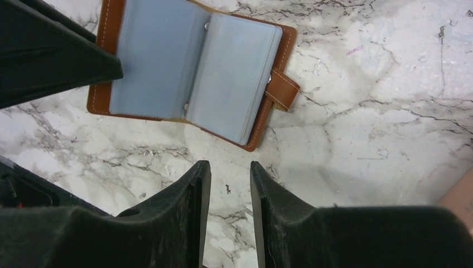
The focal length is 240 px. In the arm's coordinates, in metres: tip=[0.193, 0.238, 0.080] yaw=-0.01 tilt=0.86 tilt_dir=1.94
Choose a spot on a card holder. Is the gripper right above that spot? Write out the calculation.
Card holder: at (278, 94)
Where the gripper would land: (263, 150)
Offset right in the image ≈ 0.017 m
Offset up in the image ≈ 0.046 m
Image right, in the arm's axes = (cos(yaw), sin(yaw)) = (cos(-0.01), sin(-0.01)) = (1.000, -0.010)
Image up, in the arm's axes = (-sin(yaw), cos(yaw)) = (0.010, 1.000)
Move = offset right * image right + offset up * image up = 0.017 * (1.000, -0.010) + 0.046 * (0.010, 1.000) = (0.017, 0.046) m
Target = tip + move = (0.193, 0.238) + (0.017, 0.046) = (0.210, 0.284) m
Distance to move = sqrt(0.017^2 + 0.046^2) = 0.049 m
Lined up (within 0.02 m)? 0.049 >= 0.02, so no
